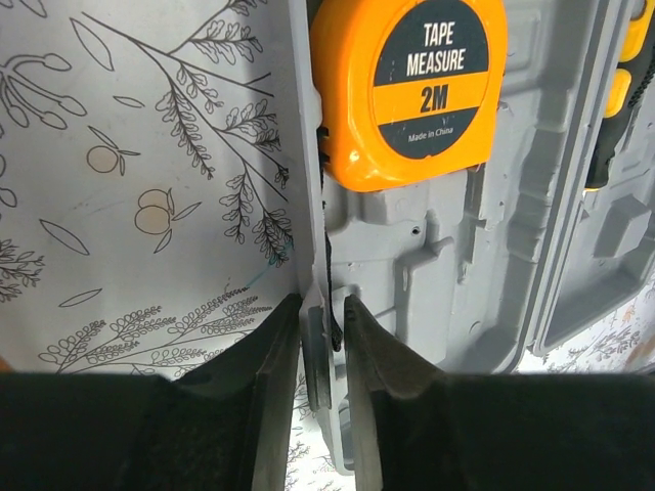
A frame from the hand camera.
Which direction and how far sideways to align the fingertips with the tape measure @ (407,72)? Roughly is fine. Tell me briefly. Laterally, the tape measure @ (407,72) lies away from the gripper tips by 1 inch right.
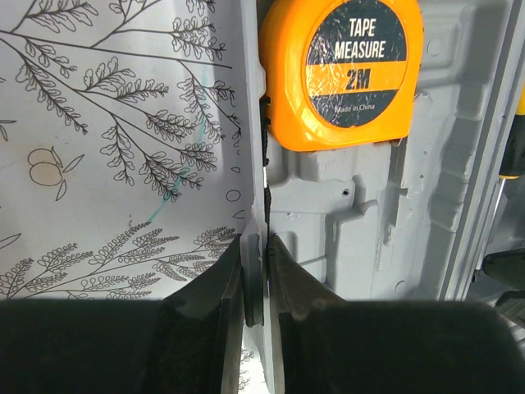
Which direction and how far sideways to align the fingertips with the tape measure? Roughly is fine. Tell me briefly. Laterally, the tape measure lies away from the gripper tips by 1 inch right.
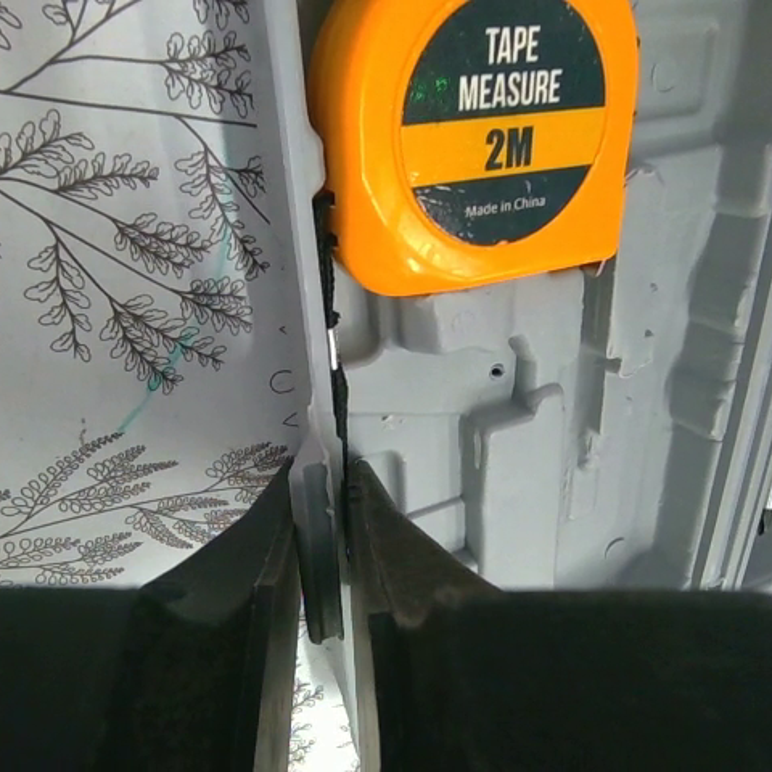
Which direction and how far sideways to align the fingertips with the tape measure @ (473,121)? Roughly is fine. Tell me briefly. Laterally, the tape measure @ (473,121) lies away from the gripper tips by 1 inch right.
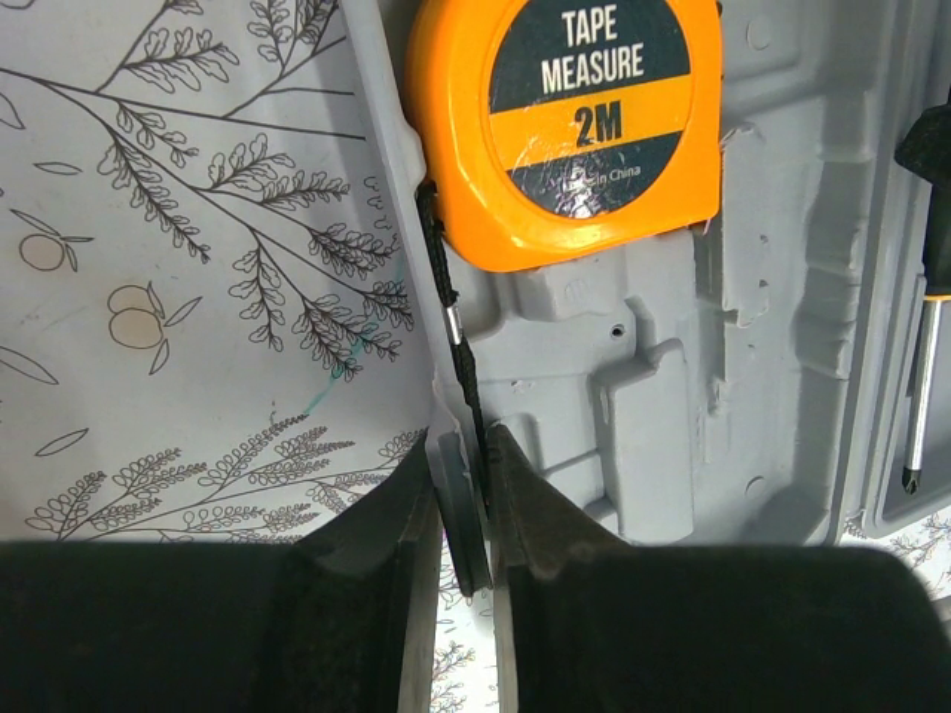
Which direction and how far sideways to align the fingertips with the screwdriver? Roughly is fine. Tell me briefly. Laterally, the screwdriver lies away from the gripper tips by 4 inches right.
